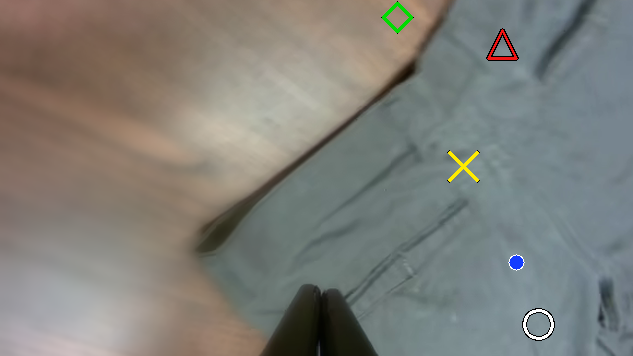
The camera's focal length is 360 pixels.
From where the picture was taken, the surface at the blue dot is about 31 centimetres away.
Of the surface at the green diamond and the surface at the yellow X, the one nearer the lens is the surface at the green diamond.
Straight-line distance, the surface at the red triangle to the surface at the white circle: 27 centimetres.
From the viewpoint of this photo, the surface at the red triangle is 26 centimetres away.
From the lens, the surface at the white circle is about 34 centimetres away.
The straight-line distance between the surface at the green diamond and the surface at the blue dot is 24 centimetres.
